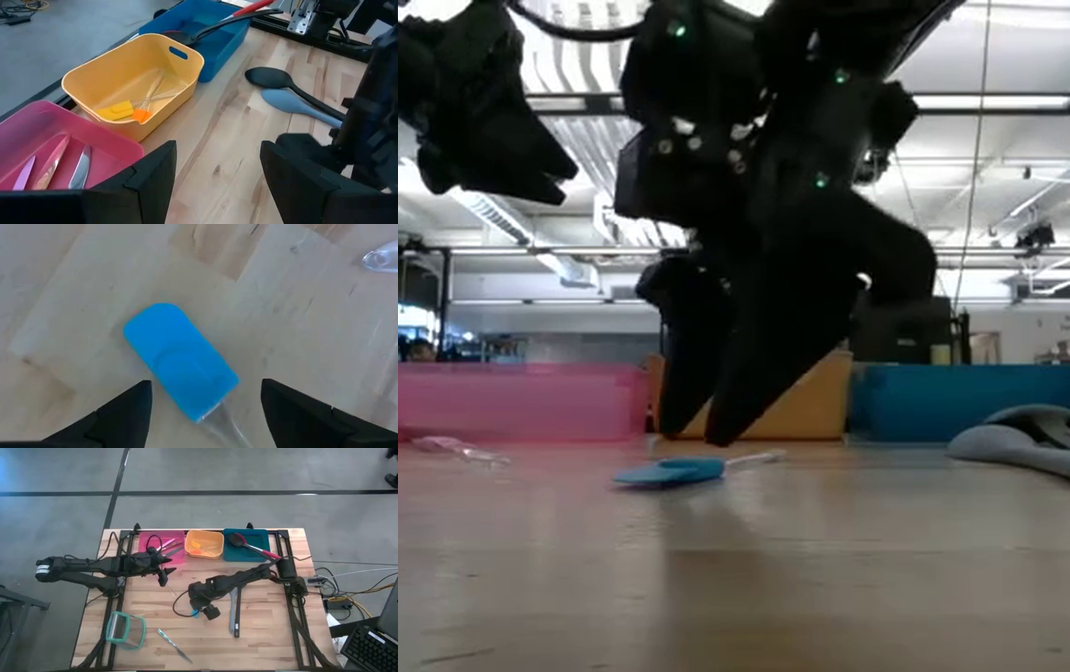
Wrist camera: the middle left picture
> How far away does the blue spatula at [178, 370] sit from the point where this was shot, in centimeters? Round it.
Around 12 centimetres.
> If the gripper were to line up with the blue spatula at [178, 370], would it shift left or right?
The blue spatula at [178, 370]? left.
